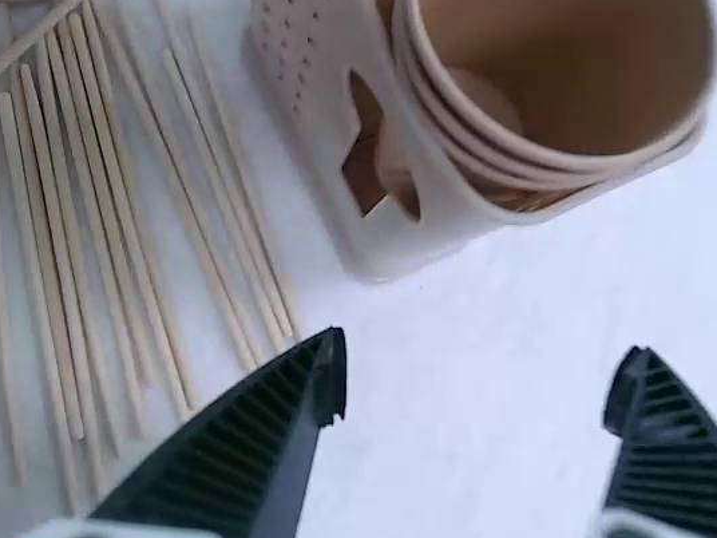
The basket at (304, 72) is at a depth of 24cm.
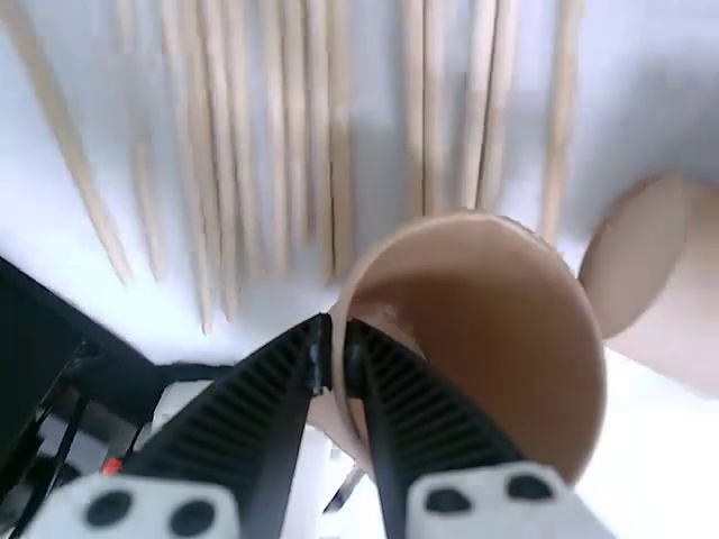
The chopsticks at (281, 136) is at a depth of 16cm.
